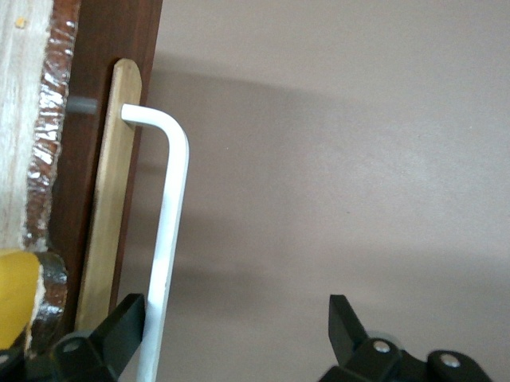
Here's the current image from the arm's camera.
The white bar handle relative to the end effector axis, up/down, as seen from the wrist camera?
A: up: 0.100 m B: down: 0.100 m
A
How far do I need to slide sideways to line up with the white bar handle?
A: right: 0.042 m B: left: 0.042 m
B
